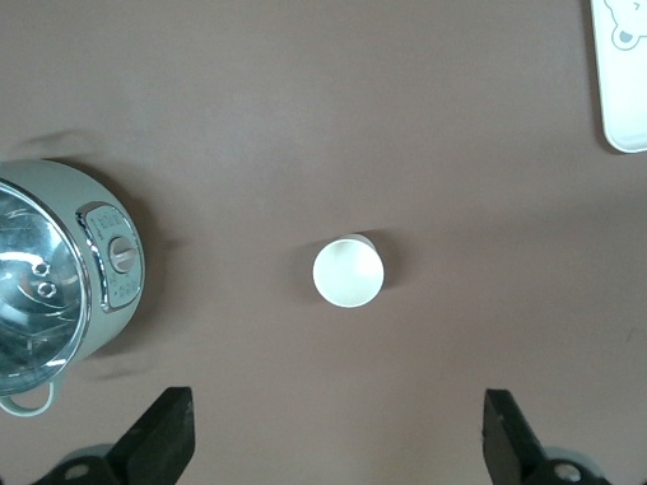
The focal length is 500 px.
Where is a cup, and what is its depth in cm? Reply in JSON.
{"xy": [347, 270], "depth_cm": 54.4}
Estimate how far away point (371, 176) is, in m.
0.602
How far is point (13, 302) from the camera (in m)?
0.536
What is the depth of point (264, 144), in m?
0.599
